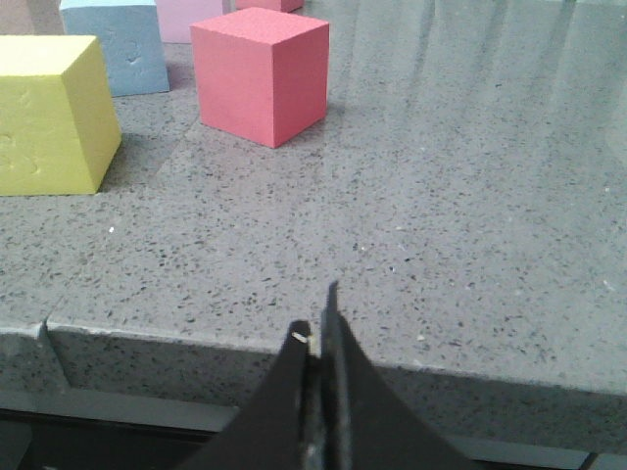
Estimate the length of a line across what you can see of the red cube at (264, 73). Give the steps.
Real size ≈ 8.3 cm
Edges: (194, 73), (327, 73)
Apparent size = 327 - 194 = 133 px
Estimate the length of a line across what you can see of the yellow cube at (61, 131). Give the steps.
Real size ≈ 8.2 cm
Edges: (61, 35), (61, 194)
Apparent size = 194 - 35 = 159 px
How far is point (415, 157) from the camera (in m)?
0.29
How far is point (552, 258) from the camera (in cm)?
21.6
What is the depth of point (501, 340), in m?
0.18
